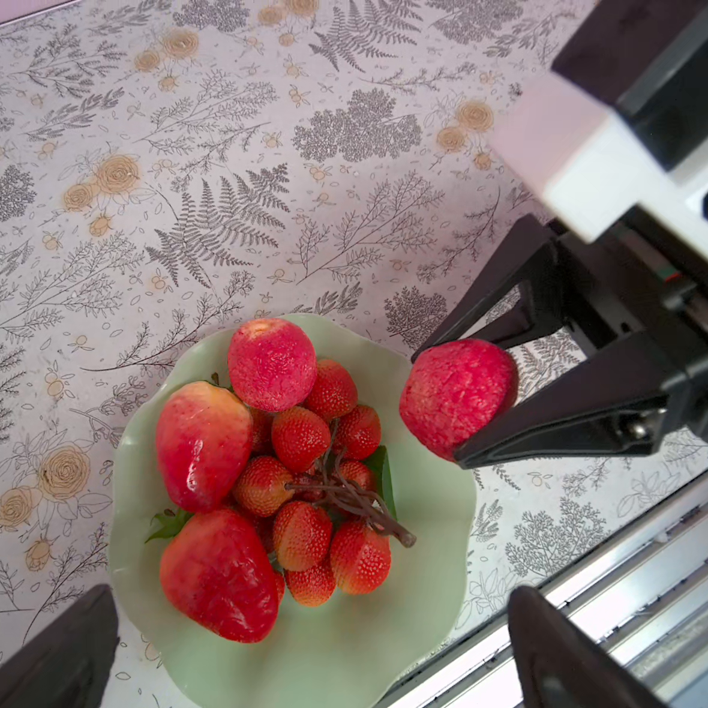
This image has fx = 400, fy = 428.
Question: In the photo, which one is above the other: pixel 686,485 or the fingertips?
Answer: Pixel 686,485 appears above the fingertips in the photo.

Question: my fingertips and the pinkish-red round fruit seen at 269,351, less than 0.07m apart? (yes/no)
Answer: no

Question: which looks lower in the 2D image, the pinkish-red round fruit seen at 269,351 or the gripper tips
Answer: In the 2D image, the gripper tips appear lower than the pinkish-red round fruit seen at 269,351.

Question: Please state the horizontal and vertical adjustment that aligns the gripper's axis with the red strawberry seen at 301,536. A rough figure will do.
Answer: In the gripper frame, pointing the fingers straight at the red strawberry seen at 301,536 calls for a shift of 0.01m left and 0.09m down.

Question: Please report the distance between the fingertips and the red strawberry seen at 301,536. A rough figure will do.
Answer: Right now, the red strawberry seen at 301,536 is 0.14m from the gripper tips.

